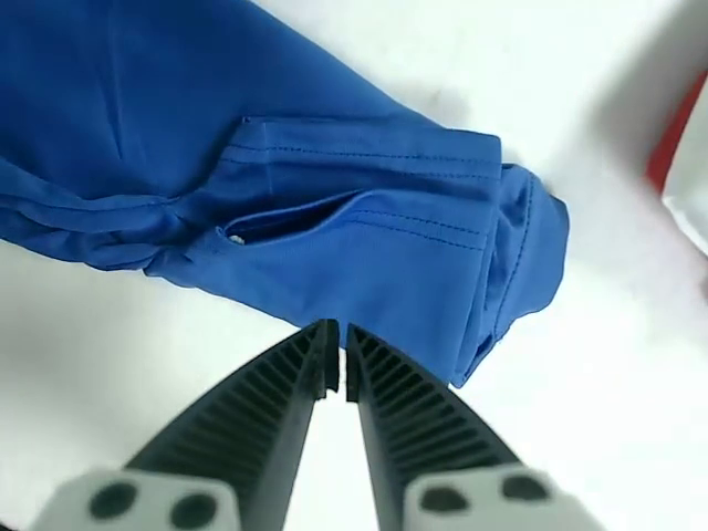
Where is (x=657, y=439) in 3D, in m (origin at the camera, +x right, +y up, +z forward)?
(0.146, -0.087, 0.251)

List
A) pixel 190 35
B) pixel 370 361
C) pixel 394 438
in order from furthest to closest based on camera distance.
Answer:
1. pixel 190 35
2. pixel 370 361
3. pixel 394 438

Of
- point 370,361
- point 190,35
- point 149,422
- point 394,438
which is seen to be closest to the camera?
point 394,438

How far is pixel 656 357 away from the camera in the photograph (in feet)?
0.791

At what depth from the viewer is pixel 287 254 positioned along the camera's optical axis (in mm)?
207

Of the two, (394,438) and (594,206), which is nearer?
(394,438)

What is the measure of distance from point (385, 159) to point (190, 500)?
0.499 feet

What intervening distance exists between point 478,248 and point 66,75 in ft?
0.584

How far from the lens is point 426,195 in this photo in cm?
20.1

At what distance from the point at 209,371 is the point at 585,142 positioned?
197 millimetres

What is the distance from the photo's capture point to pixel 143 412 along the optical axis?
9.24 inches

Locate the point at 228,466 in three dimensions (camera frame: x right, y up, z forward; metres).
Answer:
(-0.023, -0.033, 0.083)

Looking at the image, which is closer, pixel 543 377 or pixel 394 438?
pixel 394 438

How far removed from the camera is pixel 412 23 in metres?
0.202

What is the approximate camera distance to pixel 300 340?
0.124 m

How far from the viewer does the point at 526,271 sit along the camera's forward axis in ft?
0.691

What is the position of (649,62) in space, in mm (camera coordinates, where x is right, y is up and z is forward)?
(119, 86, 210)

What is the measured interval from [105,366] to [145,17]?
0.151 meters

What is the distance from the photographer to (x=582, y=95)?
0.212 meters

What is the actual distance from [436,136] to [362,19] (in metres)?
0.056

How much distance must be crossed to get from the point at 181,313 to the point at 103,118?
0.087 meters

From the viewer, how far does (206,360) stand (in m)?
0.230
